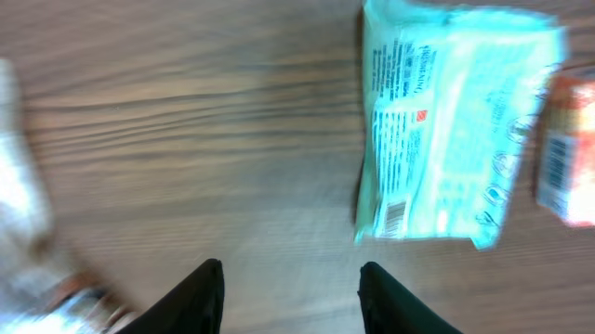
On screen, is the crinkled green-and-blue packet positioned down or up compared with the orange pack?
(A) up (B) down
(A)

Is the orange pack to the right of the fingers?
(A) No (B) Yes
(B)

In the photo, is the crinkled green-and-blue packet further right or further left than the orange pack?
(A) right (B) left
(B)

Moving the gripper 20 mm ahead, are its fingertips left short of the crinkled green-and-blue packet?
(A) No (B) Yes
(B)

